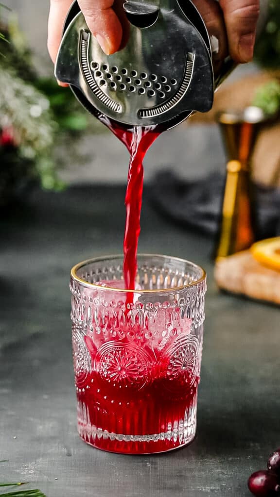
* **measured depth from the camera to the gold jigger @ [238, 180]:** 93.1 cm
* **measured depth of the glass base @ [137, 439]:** 57.6 cm
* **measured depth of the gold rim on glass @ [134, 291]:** 55.5 cm
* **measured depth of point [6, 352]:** 71.6 cm
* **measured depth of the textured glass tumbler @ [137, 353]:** 56.6 cm
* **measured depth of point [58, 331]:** 76.5 cm
